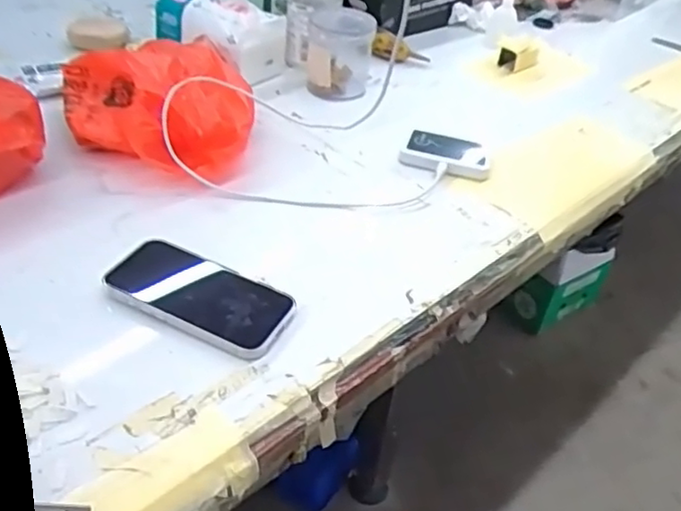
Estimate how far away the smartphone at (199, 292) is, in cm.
53.8
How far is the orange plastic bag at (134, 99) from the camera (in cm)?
70.5
